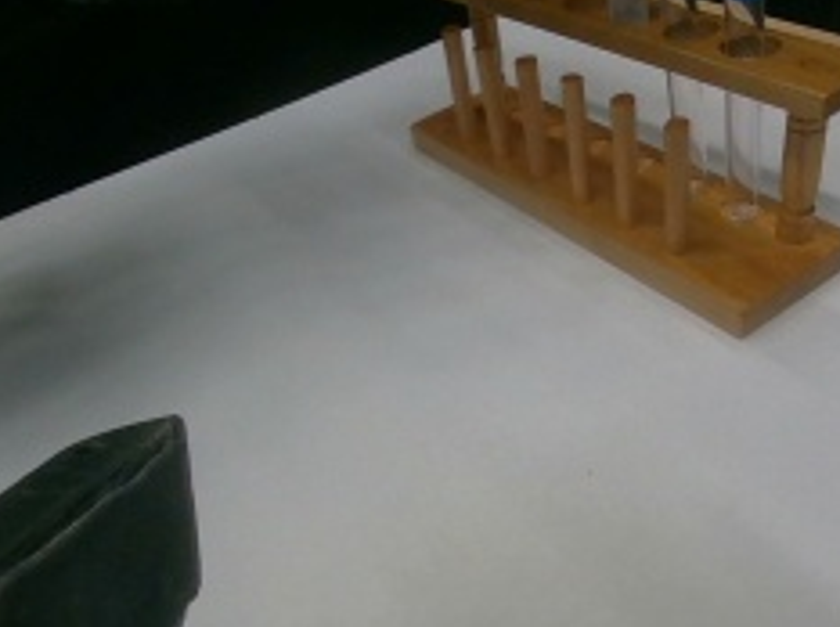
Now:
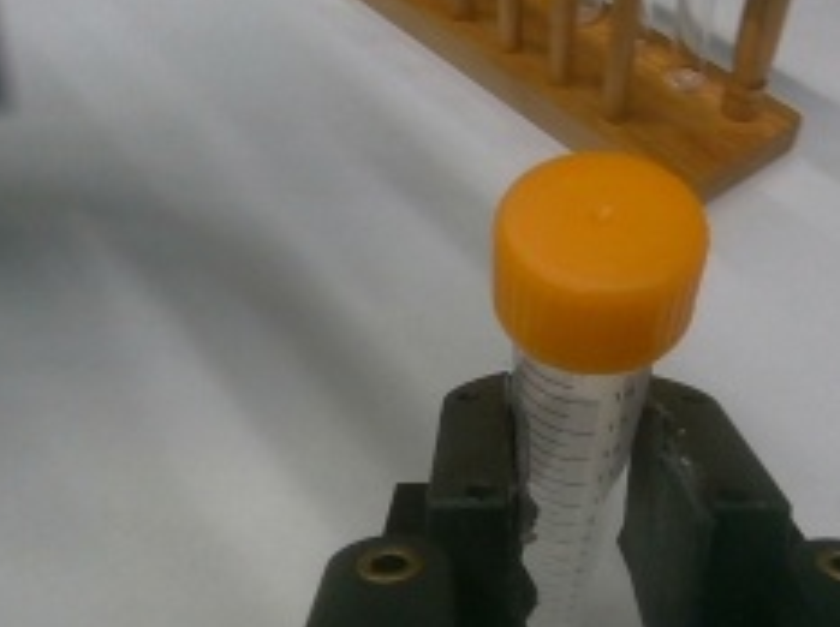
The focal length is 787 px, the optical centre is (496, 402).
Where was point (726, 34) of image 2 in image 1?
[774, 170]
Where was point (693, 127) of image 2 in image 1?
[751, 253]
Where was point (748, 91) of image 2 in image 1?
[798, 217]
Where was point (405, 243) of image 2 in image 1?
[496, 371]
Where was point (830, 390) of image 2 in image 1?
out of view
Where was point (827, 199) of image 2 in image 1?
out of view
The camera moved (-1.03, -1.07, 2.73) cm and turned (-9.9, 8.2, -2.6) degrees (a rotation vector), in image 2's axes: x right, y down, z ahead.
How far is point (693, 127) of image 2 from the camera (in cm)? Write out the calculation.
In image 1: (751, 253)
Lens distortion: small
With the camera's turn undone = (751, 253) rotated by (9.9, -8.2, 2.6) degrees = (650, 124)
Shift in x = 650 − 693 = -43 px
Pixels from centre = 650 − 496 = 154 px
Depth = (focal length × move right − pixels from centre × move ahead) / shift = (787 × (-1.03) − 154 × 2.73) / (-43) = (-810.61 − 420.42) / (-43) = -1231.03 / (-43) = 28.6 cm
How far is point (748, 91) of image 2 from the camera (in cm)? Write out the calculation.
In image 1: (798, 217)
Lens distortion: small
With the camera's turn undone = (798, 217) rotated by (9.9, -8.2, 2.6) degrees = (698, 90)
Shift in x = 698 − 748 = -50 px
Pixels from centre = 698 − 496 = 202 px
Depth = (focal length × move right − pixels from centre × move ahead) / shift = (787 × (-1.03) − 202 × 2.73) / (-50) = (-810.61 − 551.46) / (-50) = -1362.07 / (-50) = 27.2 cm
